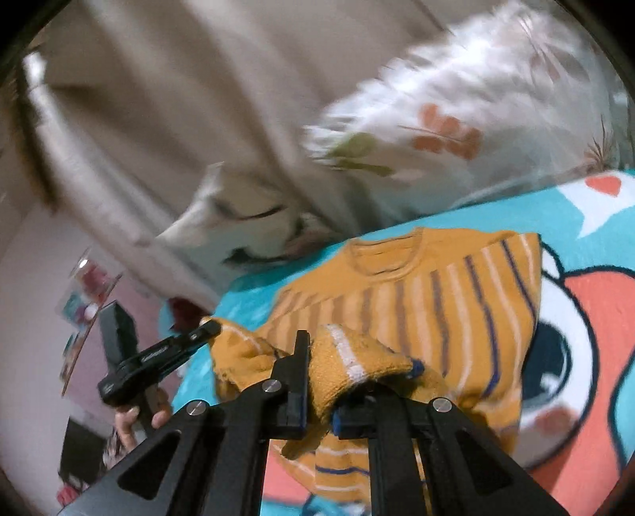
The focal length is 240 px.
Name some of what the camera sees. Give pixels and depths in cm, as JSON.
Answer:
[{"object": "white floral pillow", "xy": [457, 119], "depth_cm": 18.6}]

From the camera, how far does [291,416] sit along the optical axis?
0.226 feet

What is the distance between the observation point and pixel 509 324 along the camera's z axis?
0.15 m

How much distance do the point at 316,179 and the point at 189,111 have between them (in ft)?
0.87

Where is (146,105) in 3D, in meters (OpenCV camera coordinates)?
(-0.329, -0.325, 0.305)

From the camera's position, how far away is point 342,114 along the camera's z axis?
10.43 inches

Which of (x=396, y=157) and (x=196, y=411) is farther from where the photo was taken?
(x=396, y=157)

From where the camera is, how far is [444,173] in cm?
25.4

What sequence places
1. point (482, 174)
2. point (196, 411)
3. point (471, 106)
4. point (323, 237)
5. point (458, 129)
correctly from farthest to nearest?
point (323, 237) → point (482, 174) → point (458, 129) → point (471, 106) → point (196, 411)

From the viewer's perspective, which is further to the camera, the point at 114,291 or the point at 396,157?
the point at 114,291

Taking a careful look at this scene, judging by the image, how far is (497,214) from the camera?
23.0 centimetres

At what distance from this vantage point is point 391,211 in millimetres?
380

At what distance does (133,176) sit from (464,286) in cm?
77.9

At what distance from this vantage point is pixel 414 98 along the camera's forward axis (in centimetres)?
19.8

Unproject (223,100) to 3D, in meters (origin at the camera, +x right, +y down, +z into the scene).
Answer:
(-0.144, -0.272, 0.298)

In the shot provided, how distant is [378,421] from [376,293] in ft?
0.75

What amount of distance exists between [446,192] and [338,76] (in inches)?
8.18

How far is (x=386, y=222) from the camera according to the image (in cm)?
42.9
